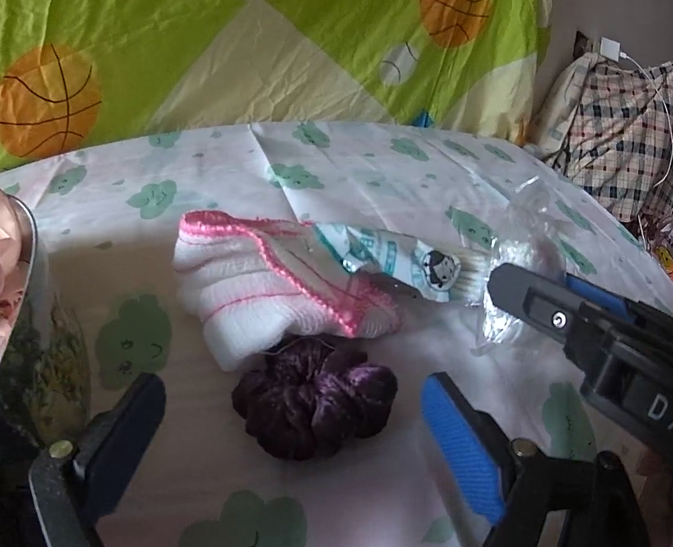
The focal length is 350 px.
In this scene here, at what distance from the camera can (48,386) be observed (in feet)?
0.29

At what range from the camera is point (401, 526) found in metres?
0.11

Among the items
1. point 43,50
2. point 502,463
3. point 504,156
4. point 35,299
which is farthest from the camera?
point 504,156

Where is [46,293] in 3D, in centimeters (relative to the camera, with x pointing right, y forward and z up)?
(-11.6, 10.2, -0.7)

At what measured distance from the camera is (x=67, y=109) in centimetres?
26.7

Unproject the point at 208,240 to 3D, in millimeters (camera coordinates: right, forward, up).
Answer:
(-57, 144, 15)

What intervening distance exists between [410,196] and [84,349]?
284 mm

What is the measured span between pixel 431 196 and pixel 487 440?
0.893 feet

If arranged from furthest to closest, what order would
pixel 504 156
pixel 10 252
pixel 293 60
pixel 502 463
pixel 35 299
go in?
1. pixel 504 156
2. pixel 293 60
3. pixel 10 252
4. pixel 35 299
5. pixel 502 463

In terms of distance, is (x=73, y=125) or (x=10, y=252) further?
(x=73, y=125)

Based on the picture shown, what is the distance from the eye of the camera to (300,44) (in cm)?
35.9

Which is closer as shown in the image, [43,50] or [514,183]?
[43,50]

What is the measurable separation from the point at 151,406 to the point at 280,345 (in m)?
0.06

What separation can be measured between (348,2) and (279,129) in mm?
197

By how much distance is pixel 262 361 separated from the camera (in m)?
0.14

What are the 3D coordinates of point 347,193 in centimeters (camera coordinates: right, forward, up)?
(1.1, 29.2, 6.9)

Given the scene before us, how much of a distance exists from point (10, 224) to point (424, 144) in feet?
1.50

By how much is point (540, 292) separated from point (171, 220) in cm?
23.9

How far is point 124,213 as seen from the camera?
236 mm

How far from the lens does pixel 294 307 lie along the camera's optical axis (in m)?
0.13

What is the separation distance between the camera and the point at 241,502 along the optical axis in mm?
108

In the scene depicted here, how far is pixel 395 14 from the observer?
1.189ft

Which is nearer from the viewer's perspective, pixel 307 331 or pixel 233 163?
pixel 307 331
